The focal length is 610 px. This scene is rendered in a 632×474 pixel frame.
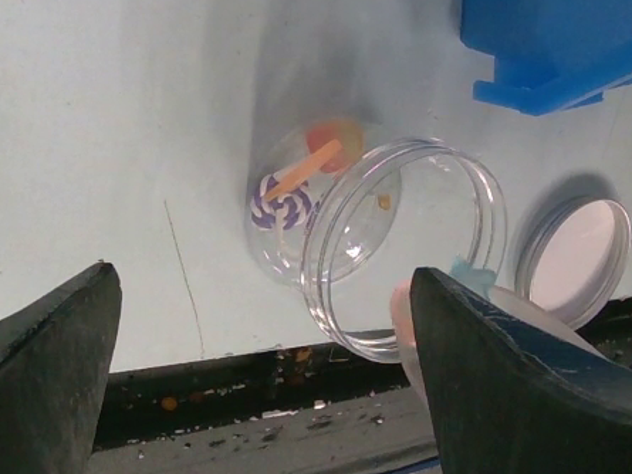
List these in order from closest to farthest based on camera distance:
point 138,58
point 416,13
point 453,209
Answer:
point 138,58
point 416,13
point 453,209

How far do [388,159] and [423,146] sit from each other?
1.3cm

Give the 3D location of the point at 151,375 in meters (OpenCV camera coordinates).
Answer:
(-0.072, 0.060, 0.262)

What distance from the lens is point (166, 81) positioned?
0.212m

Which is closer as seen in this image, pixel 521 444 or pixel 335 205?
pixel 521 444

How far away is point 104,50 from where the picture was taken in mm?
197

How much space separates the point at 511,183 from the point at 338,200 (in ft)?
0.503

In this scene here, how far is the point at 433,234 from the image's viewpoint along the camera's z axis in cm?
31.1

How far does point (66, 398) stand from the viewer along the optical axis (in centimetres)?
11.0

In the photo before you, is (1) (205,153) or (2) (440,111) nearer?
(1) (205,153)

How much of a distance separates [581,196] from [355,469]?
201 millimetres

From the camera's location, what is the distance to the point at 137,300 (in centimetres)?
23.8

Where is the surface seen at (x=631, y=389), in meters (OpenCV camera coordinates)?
(0.039, 0.019, 0.079)

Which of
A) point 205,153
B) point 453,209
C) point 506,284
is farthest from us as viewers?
point 506,284

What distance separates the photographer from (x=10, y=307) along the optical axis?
21.2cm

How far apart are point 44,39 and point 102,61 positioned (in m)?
0.020

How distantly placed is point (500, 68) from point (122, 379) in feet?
0.670

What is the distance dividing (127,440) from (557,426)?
0.729ft

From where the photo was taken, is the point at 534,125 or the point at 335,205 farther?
the point at 534,125

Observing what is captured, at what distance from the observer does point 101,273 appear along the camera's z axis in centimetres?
13.6

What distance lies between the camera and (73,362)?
0.113 m

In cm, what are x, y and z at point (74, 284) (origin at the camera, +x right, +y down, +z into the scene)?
(-5.1, 1.0, 12.5)

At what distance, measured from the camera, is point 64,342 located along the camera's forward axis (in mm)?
108
